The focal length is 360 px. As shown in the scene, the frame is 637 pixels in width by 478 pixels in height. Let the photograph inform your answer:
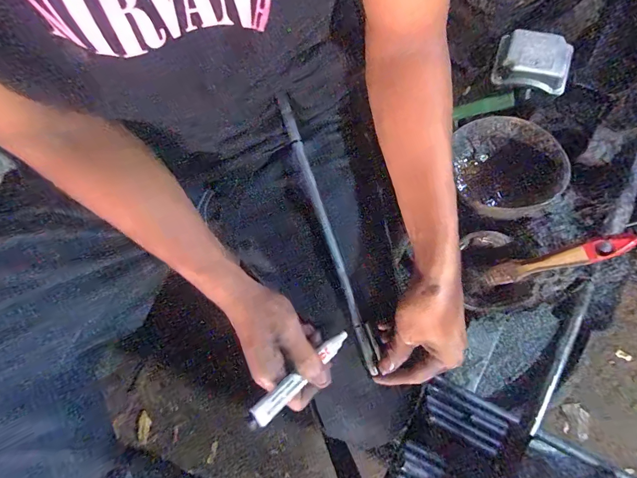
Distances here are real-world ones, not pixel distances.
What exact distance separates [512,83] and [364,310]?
13.59 inches

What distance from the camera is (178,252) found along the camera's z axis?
1.146 feet

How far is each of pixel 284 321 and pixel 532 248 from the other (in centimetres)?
26.0

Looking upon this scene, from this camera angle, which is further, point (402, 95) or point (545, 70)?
point (545, 70)

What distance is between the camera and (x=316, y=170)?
391 mm

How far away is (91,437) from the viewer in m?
0.62

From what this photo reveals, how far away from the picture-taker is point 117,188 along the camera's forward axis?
34.5 cm

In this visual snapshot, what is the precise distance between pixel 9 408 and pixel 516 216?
696 mm

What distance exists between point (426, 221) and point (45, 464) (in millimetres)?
639

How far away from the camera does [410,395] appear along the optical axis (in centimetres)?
40.8

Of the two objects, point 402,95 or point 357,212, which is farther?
point 357,212

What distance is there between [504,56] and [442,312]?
346 mm

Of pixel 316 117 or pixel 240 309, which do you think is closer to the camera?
pixel 240 309

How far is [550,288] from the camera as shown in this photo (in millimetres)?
351

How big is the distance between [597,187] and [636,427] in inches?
16.38

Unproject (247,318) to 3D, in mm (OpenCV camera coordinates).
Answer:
(-66, 75, 337)

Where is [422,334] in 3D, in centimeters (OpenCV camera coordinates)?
(9.7, 8.9, 32.7)

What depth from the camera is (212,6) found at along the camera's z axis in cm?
24.6

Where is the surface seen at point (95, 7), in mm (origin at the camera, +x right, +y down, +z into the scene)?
(-127, -132, 209)

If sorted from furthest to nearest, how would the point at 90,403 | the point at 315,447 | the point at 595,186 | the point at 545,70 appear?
1. the point at 315,447
2. the point at 90,403
3. the point at 545,70
4. the point at 595,186

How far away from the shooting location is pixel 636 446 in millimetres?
513

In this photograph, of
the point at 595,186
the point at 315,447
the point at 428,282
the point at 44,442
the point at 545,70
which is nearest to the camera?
the point at 428,282

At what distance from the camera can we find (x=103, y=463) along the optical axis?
24.53 inches
